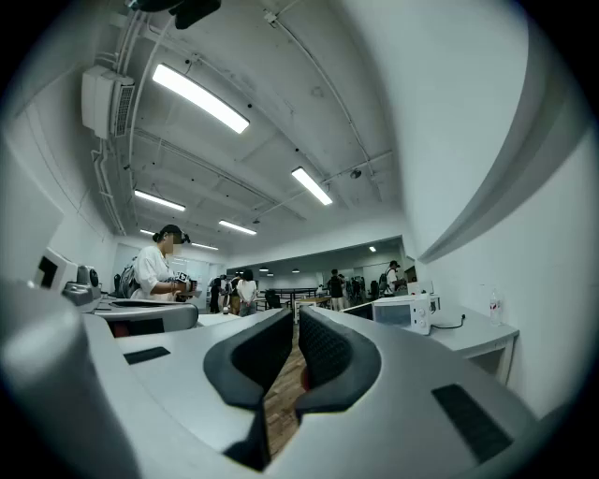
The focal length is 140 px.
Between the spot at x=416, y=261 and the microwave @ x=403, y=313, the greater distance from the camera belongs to the spot at x=416, y=261.
